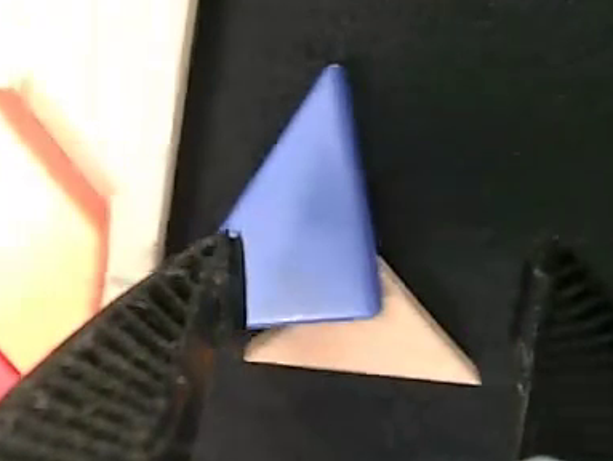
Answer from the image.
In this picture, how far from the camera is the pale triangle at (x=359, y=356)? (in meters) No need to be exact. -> 0.15 metres
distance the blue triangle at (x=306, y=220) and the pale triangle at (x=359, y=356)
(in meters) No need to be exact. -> 0.03 metres
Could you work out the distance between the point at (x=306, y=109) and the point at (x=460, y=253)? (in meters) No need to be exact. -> 0.04 metres
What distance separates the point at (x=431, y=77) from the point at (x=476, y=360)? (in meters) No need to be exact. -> 0.06 metres
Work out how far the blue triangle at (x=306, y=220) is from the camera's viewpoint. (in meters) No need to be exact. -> 0.14 metres
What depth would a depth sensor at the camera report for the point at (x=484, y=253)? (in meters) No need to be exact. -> 0.15 metres
